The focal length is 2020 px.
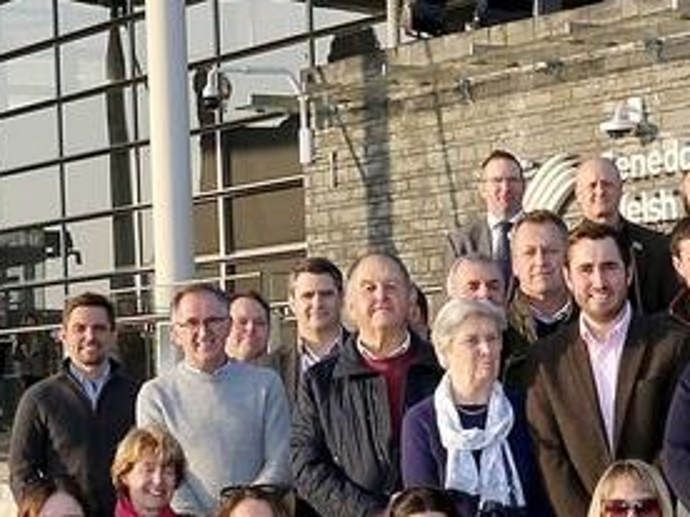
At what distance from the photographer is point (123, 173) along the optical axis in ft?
84.6

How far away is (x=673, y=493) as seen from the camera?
17.2 ft

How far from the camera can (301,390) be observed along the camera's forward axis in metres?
6.03

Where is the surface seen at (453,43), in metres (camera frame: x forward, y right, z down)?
(17.58, 0.95, -1.87)

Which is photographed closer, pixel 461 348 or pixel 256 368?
pixel 461 348

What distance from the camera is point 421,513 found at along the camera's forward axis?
5.07 metres

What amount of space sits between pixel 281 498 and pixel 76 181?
841 inches

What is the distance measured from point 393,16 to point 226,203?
135 inches

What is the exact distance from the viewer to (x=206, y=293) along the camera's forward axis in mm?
6412

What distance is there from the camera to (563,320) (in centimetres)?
623

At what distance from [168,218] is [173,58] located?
3.95 feet

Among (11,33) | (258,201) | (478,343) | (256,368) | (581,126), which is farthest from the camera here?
(11,33)

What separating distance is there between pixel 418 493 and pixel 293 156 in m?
16.9

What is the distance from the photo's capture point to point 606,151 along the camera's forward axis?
1621 cm

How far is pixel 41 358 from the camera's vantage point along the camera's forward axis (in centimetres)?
1687

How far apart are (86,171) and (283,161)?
507 centimetres

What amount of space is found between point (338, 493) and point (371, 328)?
500mm

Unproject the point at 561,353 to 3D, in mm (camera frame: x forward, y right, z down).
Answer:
(5634, 606, 267)

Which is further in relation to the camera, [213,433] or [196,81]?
[196,81]

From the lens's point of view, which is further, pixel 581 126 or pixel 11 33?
pixel 11 33

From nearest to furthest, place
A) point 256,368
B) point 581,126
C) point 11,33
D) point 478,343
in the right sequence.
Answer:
point 478,343, point 256,368, point 581,126, point 11,33

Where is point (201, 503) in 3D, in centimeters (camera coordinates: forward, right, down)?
(619, -43, 75)

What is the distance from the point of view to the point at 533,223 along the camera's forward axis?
618 cm
